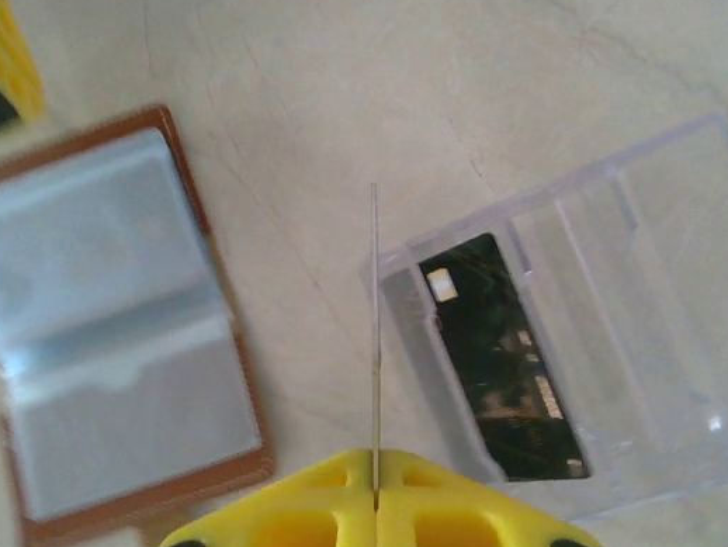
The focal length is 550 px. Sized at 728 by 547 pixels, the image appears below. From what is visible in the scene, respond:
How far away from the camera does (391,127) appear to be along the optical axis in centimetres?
22.8

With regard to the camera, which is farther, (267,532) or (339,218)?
(339,218)

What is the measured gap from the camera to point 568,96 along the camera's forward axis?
0.735ft

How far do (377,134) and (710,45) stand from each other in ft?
0.46

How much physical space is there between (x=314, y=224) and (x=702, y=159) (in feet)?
0.52

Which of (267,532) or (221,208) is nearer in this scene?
(267,532)

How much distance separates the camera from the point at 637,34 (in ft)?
0.73

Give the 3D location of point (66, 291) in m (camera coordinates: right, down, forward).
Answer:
(-0.119, 0.007, 0.220)

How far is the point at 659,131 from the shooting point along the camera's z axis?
0.726ft

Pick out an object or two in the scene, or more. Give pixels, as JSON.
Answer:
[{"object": "dark card", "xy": [499, 359]}, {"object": "clear tray", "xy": [655, 245]}]

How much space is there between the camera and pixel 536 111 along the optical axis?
8.84 inches

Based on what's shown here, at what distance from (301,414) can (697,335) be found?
0.531 feet

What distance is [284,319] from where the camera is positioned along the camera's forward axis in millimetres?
227

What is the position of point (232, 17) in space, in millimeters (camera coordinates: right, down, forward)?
(-56, -109, 234)

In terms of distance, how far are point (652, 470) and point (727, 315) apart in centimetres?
6.8

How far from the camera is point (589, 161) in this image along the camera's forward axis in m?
0.22

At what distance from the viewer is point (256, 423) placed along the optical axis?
219 mm
